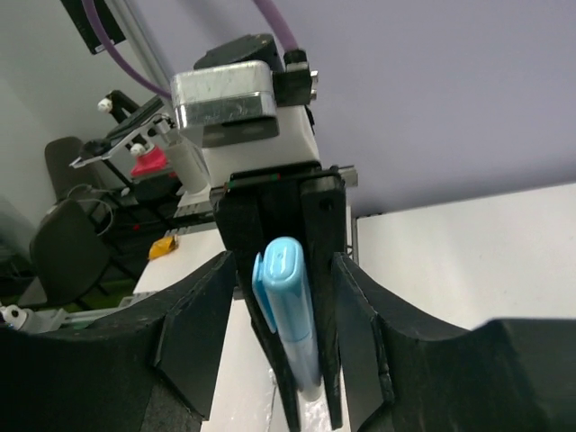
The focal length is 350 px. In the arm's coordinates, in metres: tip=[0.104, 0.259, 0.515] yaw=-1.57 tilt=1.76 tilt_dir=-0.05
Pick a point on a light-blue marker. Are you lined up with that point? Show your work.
Light-blue marker: at (281, 287)
Going straight down, the gripper lands at: (312, 328)
Error right in the picture: about 0.005 m (as if seen from straight overhead; perspective puts the point's pixel left of the landing spot)
Error up in the picture: about -0.028 m (as if seen from straight overhead; perspective puts the point's pixel above the landing spot)
Picture right, in the arm's axes = (cos(yaw), sin(yaw)) = (cos(-1.57), sin(-1.57)) = (0.001, -1.000)
Picture up, in the arm's axes = (-sin(yaw), cos(yaw)) = (1.000, 0.001)
Move = error right * picture right + error up * picture up = 0.005 * (0.001, -1.000) + (-0.028) * (1.000, 0.001) = (-0.028, -0.005) m
New position = tip + move = (0.104, 0.259) + (-0.028, -0.005) = (0.076, 0.254) m
Length of the move = sqrt((-0.028)^2 + (-0.005)^2) = 0.028 m
Lined up (within 0.02 m)? 0.028 >= 0.02, so no
